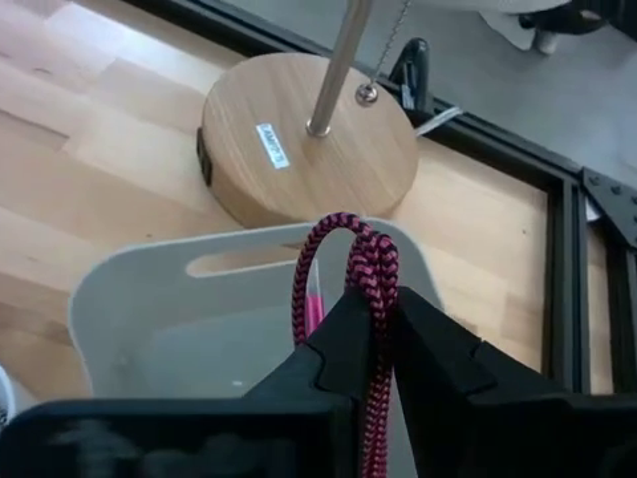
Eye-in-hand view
Operator: How much distance separates the camera from the empty grey bin seen at <190, 327>? If it isn't there, say "absent".
Robot: Depth: 0.226 metres.
Operator: Could you tell me how far apart the surface at <250, 140> and the surface at <471, 36> really are?
Robot: Close to 2.099 metres.
Operator: Is the surface at <446, 36> more in the foreground than the surface at <216, 329>?
Robot: No
